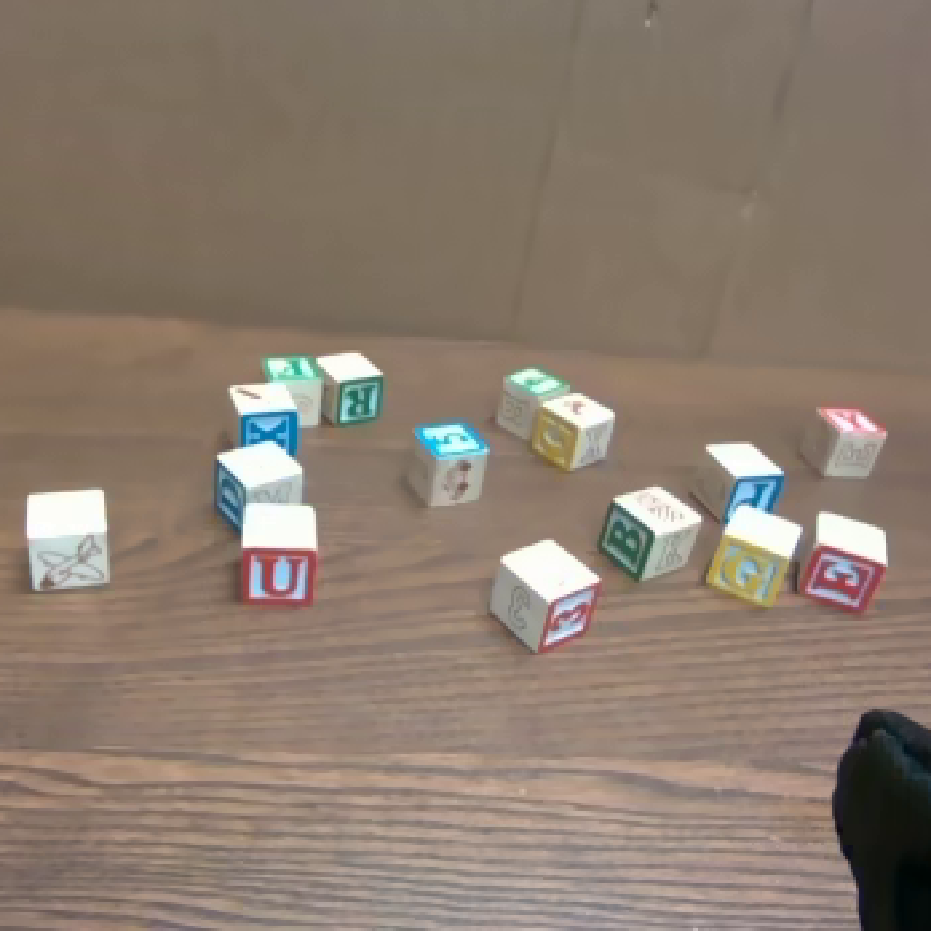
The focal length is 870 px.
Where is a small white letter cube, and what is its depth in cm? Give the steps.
Pixel: (844, 434)
Edges: (828, 474), (857, 411)
Apparent size = √((857 − 828)² + (474 − 411)²) = 69 px
True size ≈ 4.1 cm
Distance from the camera = focal length × true size / apparent size = 870 × 4.1 / 69 = 51.7 cm
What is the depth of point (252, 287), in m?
0.623
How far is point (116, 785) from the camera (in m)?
0.282
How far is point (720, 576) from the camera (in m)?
0.402
